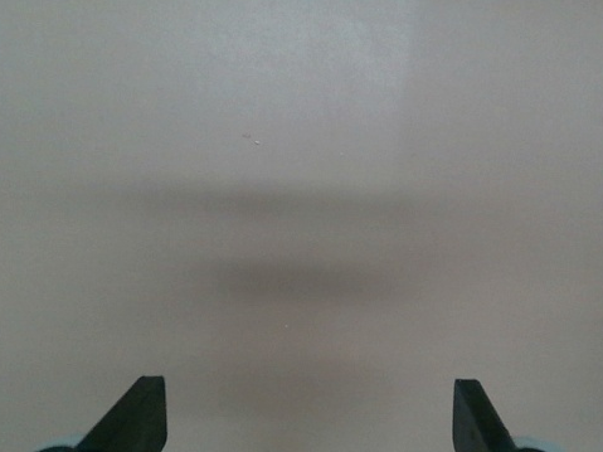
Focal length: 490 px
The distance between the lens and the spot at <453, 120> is 20.6 inches.
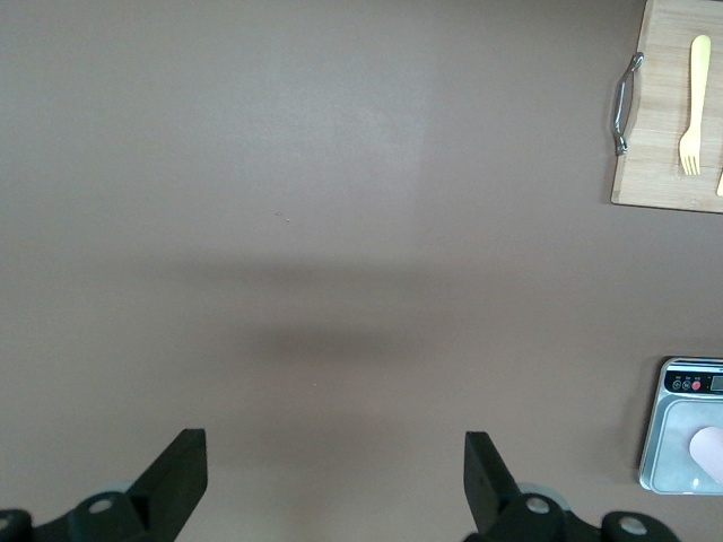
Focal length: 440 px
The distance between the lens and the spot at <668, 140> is 21.4 inches.
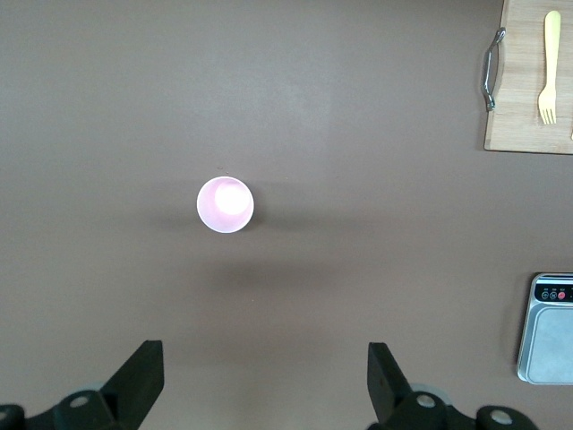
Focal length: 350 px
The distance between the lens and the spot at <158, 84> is 20.1 inches.
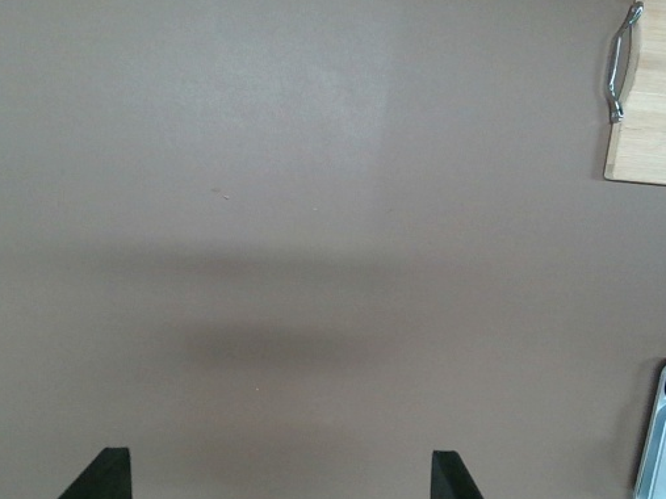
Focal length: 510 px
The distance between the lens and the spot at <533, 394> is 23.9 inches.
